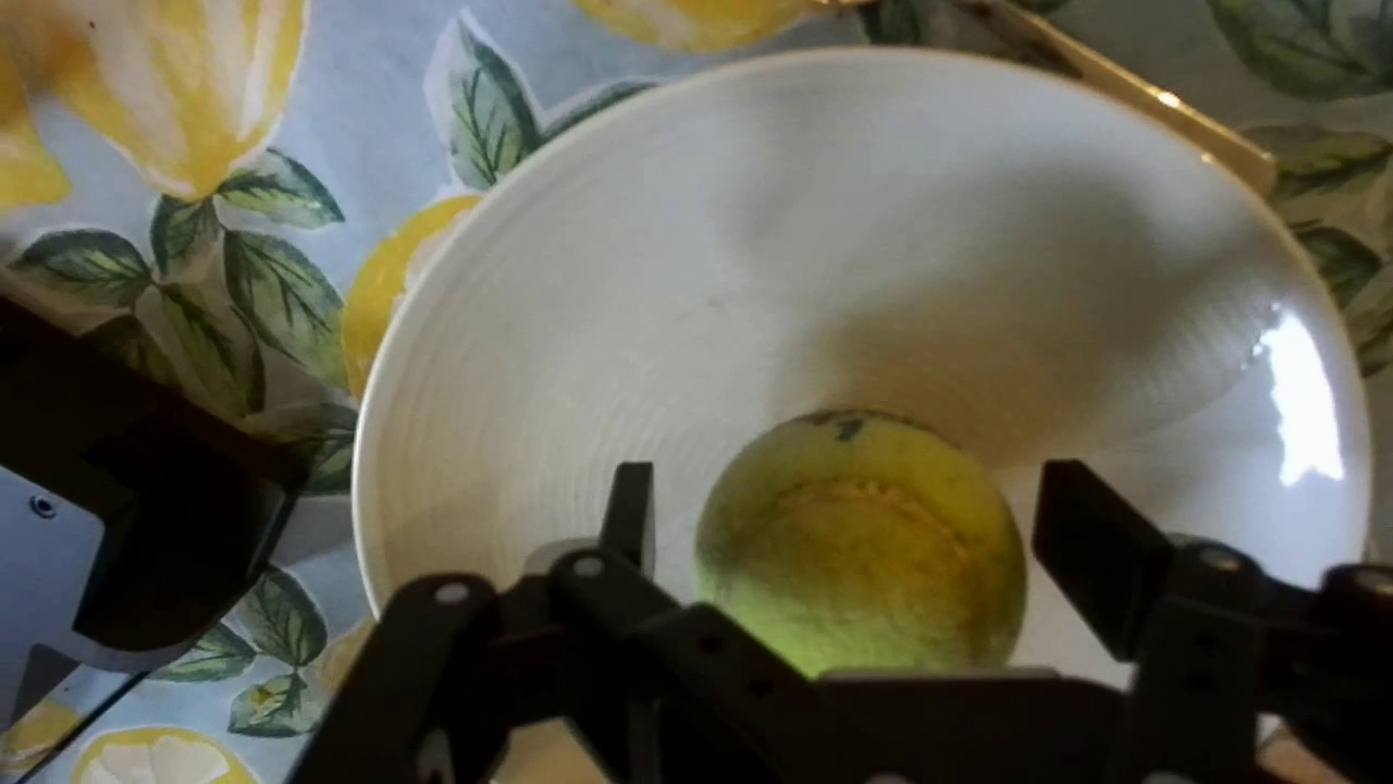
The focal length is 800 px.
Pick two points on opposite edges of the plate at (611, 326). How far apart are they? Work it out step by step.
True size: about 17.7 cm
Opposite edges: (386, 336), (1332, 308)
Apparent size = sqrt((1332 - 386)^2 + (336 - 308)^2) = 946 px
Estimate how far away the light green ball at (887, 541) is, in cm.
14.5
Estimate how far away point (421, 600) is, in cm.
10.8
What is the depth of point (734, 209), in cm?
15.8
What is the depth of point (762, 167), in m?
0.15
